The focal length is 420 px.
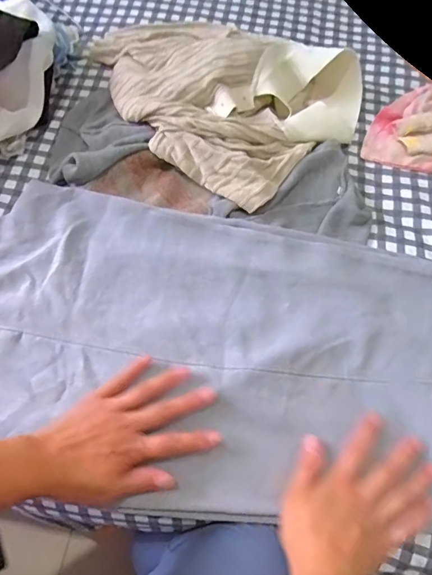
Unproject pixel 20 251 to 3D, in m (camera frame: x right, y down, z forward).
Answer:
(-0.226, -0.041, 0.487)

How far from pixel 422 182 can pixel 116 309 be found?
0.431m

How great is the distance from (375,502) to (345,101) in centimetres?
53.0

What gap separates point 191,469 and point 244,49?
0.524m

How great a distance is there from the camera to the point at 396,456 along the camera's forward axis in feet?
1.329

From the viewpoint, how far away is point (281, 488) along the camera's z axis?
0.396 meters

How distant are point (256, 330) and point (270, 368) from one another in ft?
0.147

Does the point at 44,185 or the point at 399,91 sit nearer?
the point at 44,185

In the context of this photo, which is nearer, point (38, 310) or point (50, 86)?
point (38, 310)

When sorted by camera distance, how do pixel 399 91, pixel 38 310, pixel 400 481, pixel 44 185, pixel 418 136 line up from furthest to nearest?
pixel 399 91
pixel 418 136
pixel 44 185
pixel 38 310
pixel 400 481

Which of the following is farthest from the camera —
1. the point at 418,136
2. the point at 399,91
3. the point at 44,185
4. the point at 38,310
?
the point at 399,91

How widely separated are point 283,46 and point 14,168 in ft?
1.339

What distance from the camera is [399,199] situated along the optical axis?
0.557m

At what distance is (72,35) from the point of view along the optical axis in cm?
66.1

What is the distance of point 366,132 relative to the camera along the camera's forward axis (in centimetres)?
60.3

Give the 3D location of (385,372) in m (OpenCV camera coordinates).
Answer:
(0.176, 0.089, 0.438)

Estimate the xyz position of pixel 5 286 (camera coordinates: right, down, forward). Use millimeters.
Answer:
(-231, -2, 462)

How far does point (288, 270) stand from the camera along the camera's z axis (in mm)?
473

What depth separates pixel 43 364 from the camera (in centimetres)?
42.9

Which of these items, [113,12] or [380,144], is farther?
[113,12]

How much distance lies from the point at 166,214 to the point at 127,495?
30.1 cm

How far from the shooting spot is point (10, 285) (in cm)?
46.4

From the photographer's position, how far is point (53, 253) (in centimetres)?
48.2
